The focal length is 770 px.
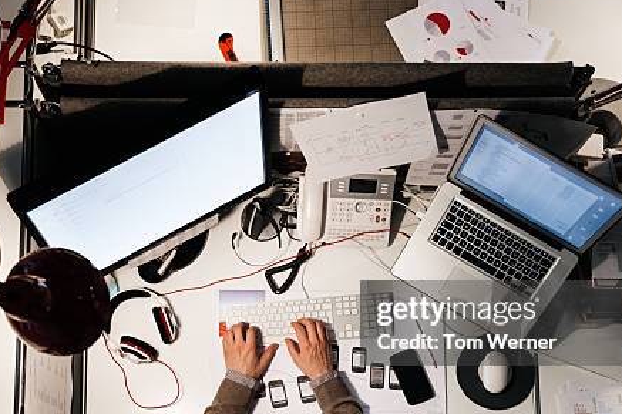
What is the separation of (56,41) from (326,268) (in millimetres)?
740

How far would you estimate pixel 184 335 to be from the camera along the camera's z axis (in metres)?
1.62

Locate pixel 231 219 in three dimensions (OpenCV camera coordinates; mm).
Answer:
(-175, 28, 1676)

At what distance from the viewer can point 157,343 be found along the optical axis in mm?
1612

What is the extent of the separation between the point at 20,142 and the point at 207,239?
48 cm

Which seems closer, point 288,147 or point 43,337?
point 43,337

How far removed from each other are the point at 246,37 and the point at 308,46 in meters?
0.14

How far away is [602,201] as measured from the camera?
1454 mm

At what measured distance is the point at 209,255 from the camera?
1655 millimetres

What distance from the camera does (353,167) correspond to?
149 cm

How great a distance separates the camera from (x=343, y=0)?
1.73m

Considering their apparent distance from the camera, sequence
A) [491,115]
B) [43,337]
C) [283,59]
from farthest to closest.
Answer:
[283,59]
[491,115]
[43,337]

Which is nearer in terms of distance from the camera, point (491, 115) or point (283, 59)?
point (491, 115)

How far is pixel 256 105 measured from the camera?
1.32m

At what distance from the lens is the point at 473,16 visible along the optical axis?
1.74 meters

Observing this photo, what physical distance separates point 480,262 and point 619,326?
1.12 feet

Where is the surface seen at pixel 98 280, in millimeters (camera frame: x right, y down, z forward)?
(-278, 97, 994)

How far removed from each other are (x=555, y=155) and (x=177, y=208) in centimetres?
70

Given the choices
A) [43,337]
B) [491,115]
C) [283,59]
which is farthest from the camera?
[283,59]

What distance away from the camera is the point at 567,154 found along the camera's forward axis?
155cm

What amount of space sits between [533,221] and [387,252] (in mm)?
313

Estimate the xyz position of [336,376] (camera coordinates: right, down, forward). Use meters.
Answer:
(0.05, 0.35, 1.57)

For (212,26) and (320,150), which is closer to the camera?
(320,150)
